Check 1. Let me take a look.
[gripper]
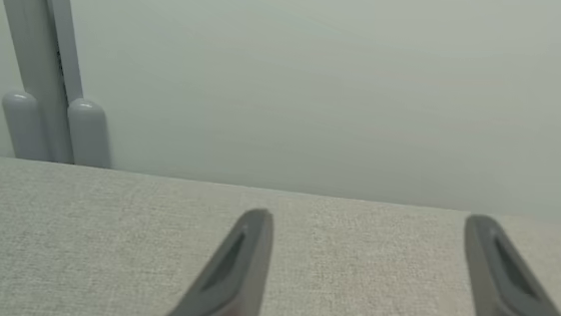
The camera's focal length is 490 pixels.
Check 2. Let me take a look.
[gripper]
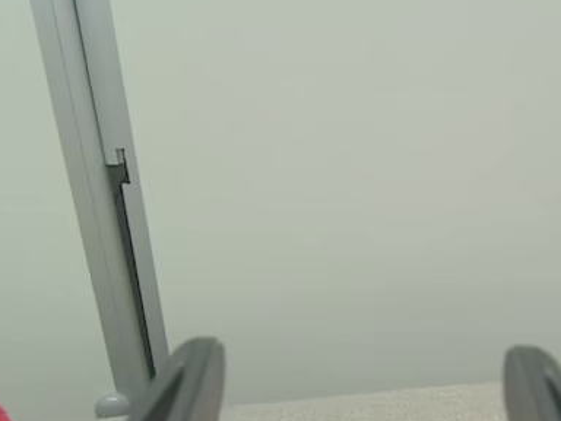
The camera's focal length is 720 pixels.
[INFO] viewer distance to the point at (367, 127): 69.7 cm
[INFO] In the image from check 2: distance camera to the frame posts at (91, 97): 72.1 cm
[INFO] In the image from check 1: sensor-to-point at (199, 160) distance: 65.0 cm
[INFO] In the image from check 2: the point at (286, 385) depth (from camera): 76.9 cm
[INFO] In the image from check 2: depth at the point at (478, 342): 73.9 cm
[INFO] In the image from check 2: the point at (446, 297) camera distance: 73.0 cm
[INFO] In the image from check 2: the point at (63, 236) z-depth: 74.5 cm
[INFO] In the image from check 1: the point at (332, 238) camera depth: 32.6 cm
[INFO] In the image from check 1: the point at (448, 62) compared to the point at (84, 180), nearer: the point at (84, 180)
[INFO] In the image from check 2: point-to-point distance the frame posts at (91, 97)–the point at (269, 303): 25.9 cm
